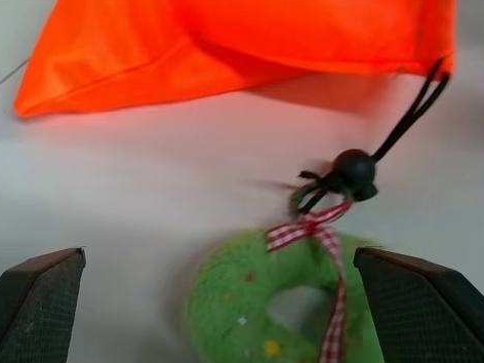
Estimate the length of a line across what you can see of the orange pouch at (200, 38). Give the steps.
True span ≈ 17.3 cm
Endpoints: (34, 51), (453, 19)
Span in pixels = √((453 − 34)² + (51 − 19)²) = 420 px
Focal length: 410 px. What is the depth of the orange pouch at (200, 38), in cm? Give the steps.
Distance = focal length × true span / span in pixels = 410 × 17.3 / 420 = 16.9 cm
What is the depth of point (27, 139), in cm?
19.3
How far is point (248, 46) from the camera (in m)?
0.176
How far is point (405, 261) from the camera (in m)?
0.084
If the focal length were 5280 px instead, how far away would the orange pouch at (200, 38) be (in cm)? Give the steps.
Distance = focal length × true span / span in pixels = 5280 × 17.3 / 420 = 217.5 cm
